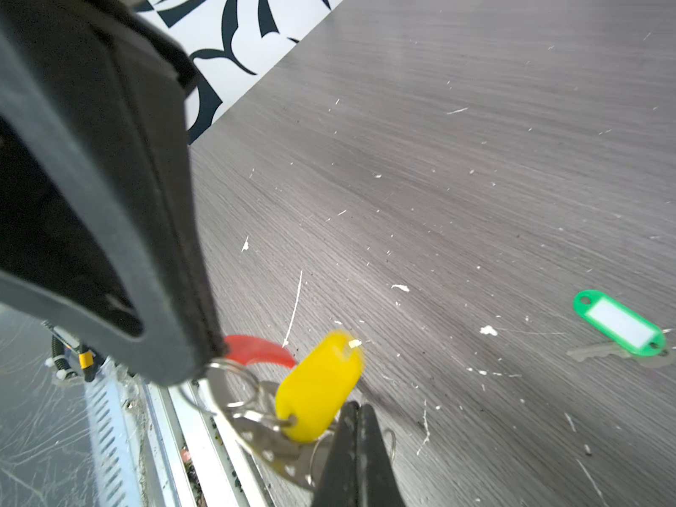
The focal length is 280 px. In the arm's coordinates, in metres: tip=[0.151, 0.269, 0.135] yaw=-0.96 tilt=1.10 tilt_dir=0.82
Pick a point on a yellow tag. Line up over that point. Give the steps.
Yellow tag: at (312, 393)
Where the gripper would land: (424, 437)
Gap right in the picture ~ -0.018 m
Gap up in the picture ~ 0.009 m
Picture right, in the arm's axes = (cos(yaw), sin(yaw)) = (cos(-0.96), sin(-0.96)) = (0.574, -0.819)
Picture up, in the arm's axes = (-sin(yaw), cos(yaw)) = (0.819, 0.574)
Move = gap right * picture right + gap up * picture up = -0.018 * (0.574, -0.819) + 0.009 * (0.819, 0.574) = (-0.003, 0.020) m
Target = tip + move = (0.151, 0.269) + (-0.003, 0.020) = (0.148, 0.289) m
Distance to move = sqrt((-0.003)**2 + 0.020**2) = 0.02022 m
Lined up before the move (within 0.02 m)? 0.02022 >= 0.02, so no
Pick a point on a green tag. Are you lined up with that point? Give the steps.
Green tag: at (641, 339)
Where the gripper would land: (424, 437)
Gap right in the picture ~ 0.139 m
Gap up in the picture ~ 0.045 m
Picture right, in the arm's axes = (cos(yaw), sin(yaw)) = (cos(-0.96), sin(-0.96)) = (0.574, -0.819)
Picture up, in the arm's axes = (-sin(yaw), cos(yaw)) = (0.819, 0.574)
Move = gap right * picture right + gap up * picture up = 0.139 * (0.574, -0.819) + 0.045 * (0.819, 0.574) = (0.117, -0.088) m
Target = tip + move = (0.151, 0.269) + (0.117, -0.088) = (0.268, 0.181) m
Distance to move = sqrt(0.117**2 + (-0.088)**2) = 0.146 m
Lined up (within 0.02 m)? 0.146 >= 0.02, so no
